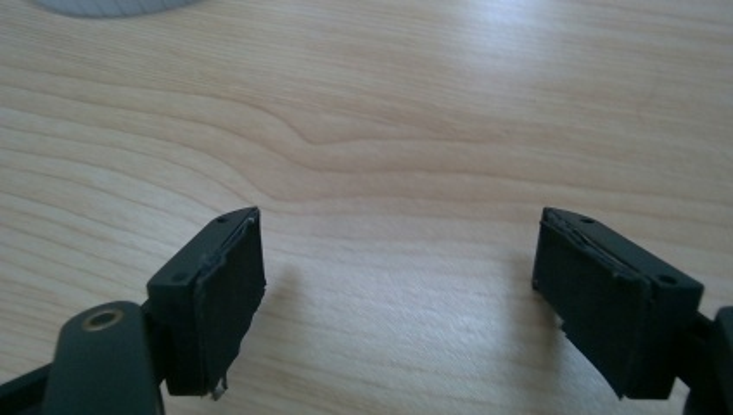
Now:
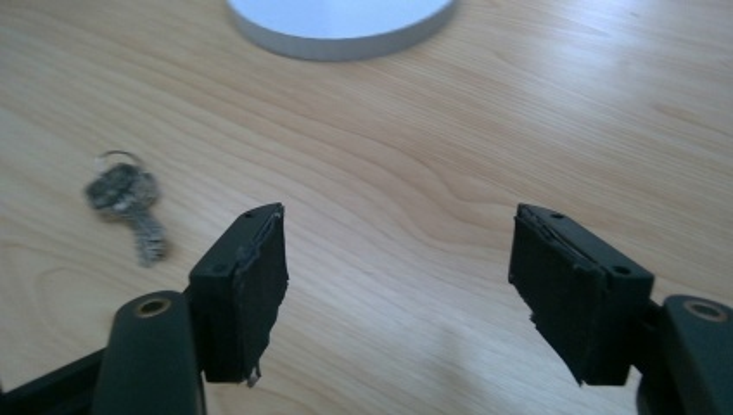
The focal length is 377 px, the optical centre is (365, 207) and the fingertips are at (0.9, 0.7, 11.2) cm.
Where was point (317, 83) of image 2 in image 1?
[127, 42]
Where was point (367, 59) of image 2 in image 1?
[196, 3]
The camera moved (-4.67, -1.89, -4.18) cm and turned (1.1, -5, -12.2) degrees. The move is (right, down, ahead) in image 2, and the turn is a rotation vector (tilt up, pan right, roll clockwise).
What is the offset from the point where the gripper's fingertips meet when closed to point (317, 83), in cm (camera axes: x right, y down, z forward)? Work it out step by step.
In image 1: (127, 42)
Lens distortion: small
Without the rotation = (127, 42) rotated by (-1.1, 5, 12.2) degrees = (209, 17)
Disparity in x = 209 - 317 = -108 px
Pixels from centre = 209 - 365 = -156 px
Depth = (focal length · move right - pixels from centre · move ahead) / disparity = (377 · (-4.67) - (-156) · (-4.18)) / (-108) = (-1760.59 - 652.08) / (-108) = -2412.67 / (-108) = 22.3 cm
Right of the camera = (x - centre x) · depth / focal length = (317 - 365) · 22.3 / 377 = -2.8 cm
Down from the camera = (y - centre y) · depth / focal length = (83 - 207) · 22.3 / 377 = -7.3 cm
From the fingertips = (right, down, depth) - fingertips = (-2.8, -7.3, 22.3) - (0.9, 0.7, 11.2) = (-3.7, -8.0, 11.1) cm
Is that point where the fingertips would close? no
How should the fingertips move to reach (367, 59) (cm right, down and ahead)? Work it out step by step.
In image 1: (196, 3)
Lens distortion: small
Without the rotation = (196, 3) rotated by (-1.1, 5, 12.2) degrees = (279, -8)
Disparity in x = 279 - 367 = -88 px
Pixels from centre = 279 - 365 = -86 px
Depth = (focal length · move right - pixels from centre · move ahead) / disparity = (377 · (-4.67) - (-86) · (-4.18)) / (-88) = (-1760.59 - 359.48) / (-88) = -2120.07 / (-88) = 24.1 cm
Right of the camera = (x - centre x) · depth / focal length = (367 - 365) · 24.1 / 377 = 0.1 cm
Down from the camera = (y - centre y) · depth / focal length = (59 - 207) · 24.1 / 377 = -9.5 cm
From the fingertips = (right, down, depth) - fingertips = (0.1, -9.5, 24.1) - (0.9, 0.7, 11.2) = (-0.8, -10.2, 12.9) cm
Is that point where the fingertips would close? no
